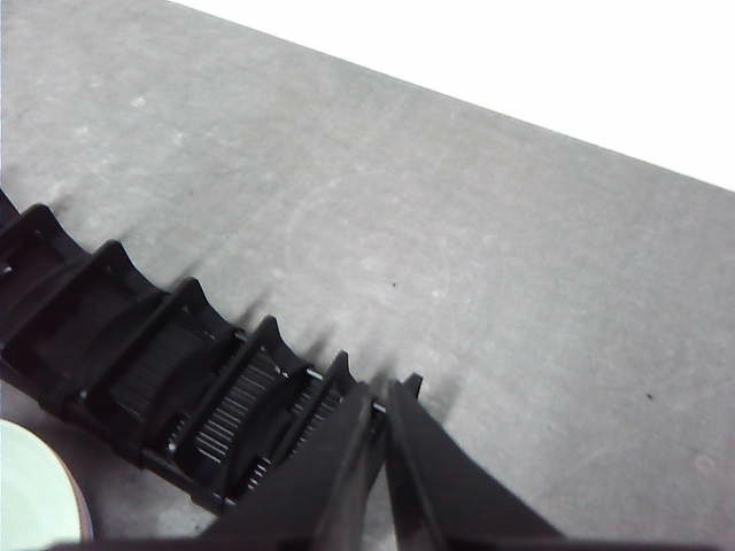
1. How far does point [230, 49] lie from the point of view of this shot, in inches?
That's 27.0 inches.
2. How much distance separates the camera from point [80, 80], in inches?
Maybe 24.6 inches.
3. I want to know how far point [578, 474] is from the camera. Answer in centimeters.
That's 37.6 centimeters.
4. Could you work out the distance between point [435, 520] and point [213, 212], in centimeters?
Around 48.1 centimeters.
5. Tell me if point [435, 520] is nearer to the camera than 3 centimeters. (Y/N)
N
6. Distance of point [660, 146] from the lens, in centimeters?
57.1 centimeters or so.
